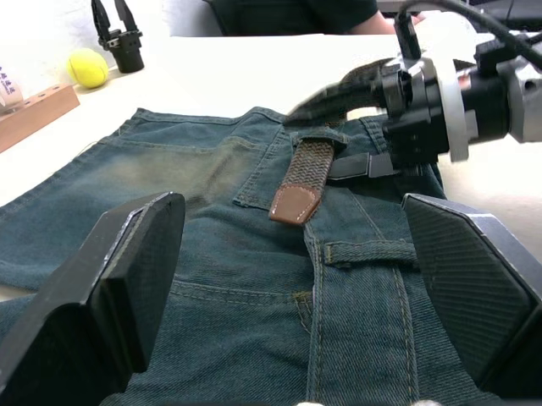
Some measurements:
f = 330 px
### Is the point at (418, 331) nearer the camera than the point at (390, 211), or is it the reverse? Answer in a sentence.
Between the point at (418, 331) and the point at (390, 211), the lens is nearest to the point at (418, 331).

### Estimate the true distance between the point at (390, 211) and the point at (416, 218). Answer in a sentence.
The point at (390, 211) and the point at (416, 218) are 15.4 cm apart.

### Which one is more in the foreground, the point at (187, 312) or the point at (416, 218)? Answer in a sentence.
Between the point at (187, 312) and the point at (416, 218), the one more in the foreground is the point at (416, 218).

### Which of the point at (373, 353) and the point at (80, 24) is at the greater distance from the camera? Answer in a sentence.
Of the two, the point at (373, 353) and the point at (80, 24), the farther is the point at (80, 24).

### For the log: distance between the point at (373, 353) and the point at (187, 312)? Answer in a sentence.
distance from the point at (373, 353) to the point at (187, 312) is roughly 10.7 cm

